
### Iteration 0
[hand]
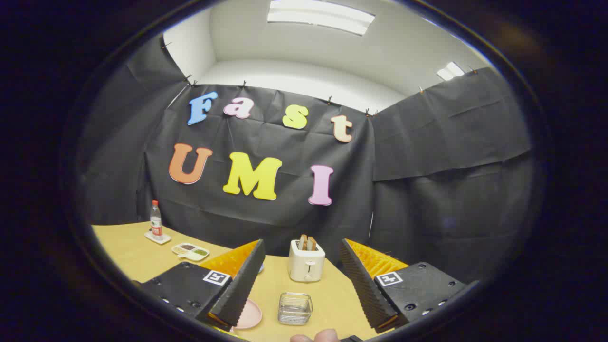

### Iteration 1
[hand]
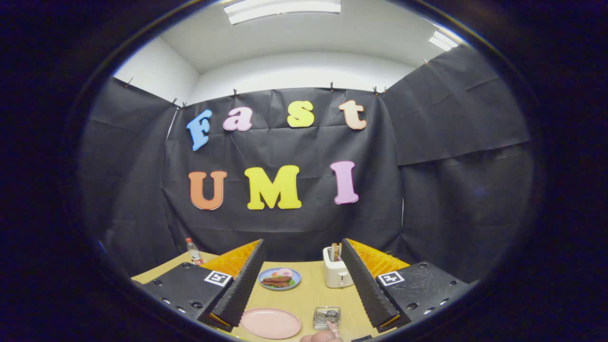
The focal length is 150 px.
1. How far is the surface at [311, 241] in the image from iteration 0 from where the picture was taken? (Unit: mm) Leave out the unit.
545
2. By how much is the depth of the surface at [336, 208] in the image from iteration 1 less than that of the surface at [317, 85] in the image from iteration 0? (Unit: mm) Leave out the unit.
355
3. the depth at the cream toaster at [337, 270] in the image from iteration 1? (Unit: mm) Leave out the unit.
391
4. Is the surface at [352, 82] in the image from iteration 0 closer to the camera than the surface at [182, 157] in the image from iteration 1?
no
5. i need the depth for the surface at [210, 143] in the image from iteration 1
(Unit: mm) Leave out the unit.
797
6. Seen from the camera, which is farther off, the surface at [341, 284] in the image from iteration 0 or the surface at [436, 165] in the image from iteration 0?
surface at [436, 165] in the image from iteration 0
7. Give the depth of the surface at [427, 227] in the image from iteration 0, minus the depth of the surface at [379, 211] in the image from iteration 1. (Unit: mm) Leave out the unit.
-254
